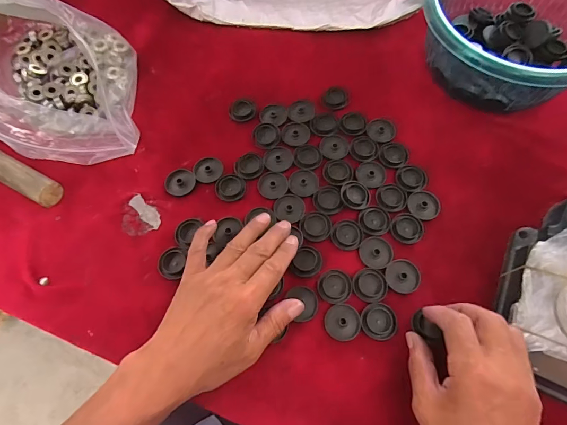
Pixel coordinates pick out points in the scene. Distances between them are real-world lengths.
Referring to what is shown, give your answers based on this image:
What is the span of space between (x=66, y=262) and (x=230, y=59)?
1.047 feet

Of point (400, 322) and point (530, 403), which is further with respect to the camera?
point (400, 322)

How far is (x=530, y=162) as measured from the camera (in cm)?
40.5

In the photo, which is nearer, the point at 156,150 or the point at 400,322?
the point at 400,322

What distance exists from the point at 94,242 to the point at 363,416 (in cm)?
31.2

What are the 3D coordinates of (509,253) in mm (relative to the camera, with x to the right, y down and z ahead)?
(227, 41, 356)

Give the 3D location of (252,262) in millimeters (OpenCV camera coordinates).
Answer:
(-28, 44, 318)

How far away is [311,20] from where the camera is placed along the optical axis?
480 mm

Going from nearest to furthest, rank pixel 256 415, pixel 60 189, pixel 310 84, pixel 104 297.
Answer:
pixel 256 415
pixel 104 297
pixel 60 189
pixel 310 84

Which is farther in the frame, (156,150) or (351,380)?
(156,150)

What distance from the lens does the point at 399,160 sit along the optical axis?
40.3 centimetres

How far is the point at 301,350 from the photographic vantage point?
1.078 feet

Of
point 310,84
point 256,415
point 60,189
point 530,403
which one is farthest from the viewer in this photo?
point 310,84

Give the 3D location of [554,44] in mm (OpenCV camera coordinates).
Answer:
(341, -212, 447)

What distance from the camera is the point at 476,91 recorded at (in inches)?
16.15

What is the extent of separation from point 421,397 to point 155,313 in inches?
9.69

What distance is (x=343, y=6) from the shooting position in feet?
1.604

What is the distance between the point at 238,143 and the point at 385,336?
0.259m

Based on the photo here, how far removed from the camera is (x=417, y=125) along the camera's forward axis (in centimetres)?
42.9

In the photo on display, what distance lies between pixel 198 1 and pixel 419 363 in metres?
0.511

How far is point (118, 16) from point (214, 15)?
0.472 ft

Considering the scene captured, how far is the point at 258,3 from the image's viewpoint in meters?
0.497

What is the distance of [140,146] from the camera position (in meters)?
0.421
